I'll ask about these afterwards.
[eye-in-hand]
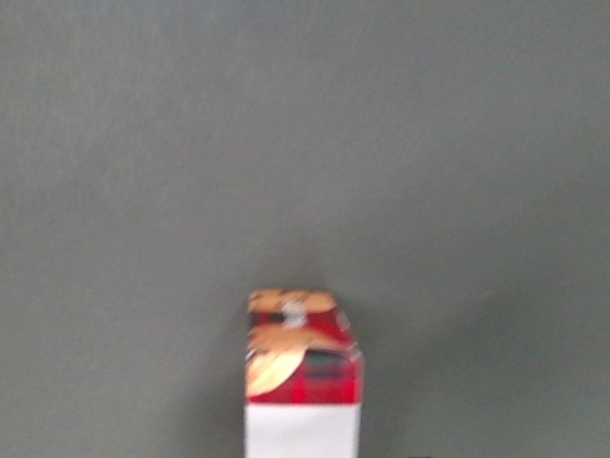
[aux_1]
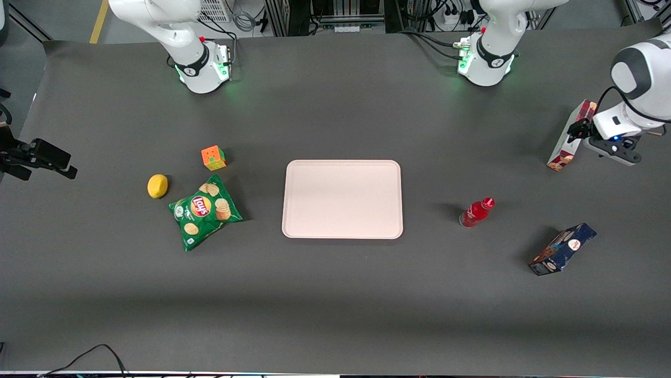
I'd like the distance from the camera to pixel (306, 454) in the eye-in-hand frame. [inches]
Roughly 8.0 inches from the viewpoint.
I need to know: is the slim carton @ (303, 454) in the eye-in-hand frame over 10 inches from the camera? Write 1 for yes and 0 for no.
0
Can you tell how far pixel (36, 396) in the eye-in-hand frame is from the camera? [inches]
It's about 11.4 inches away.
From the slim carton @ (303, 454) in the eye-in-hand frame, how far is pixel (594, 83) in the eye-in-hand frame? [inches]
I'd say 8.9 inches.
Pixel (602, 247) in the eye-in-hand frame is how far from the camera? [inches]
Its depth is about 11.9 inches.
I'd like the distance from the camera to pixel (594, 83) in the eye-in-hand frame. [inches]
The camera is 11.3 inches from pixel (594, 83) in the eye-in-hand frame.
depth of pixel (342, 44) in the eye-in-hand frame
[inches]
It's 10.8 inches away.
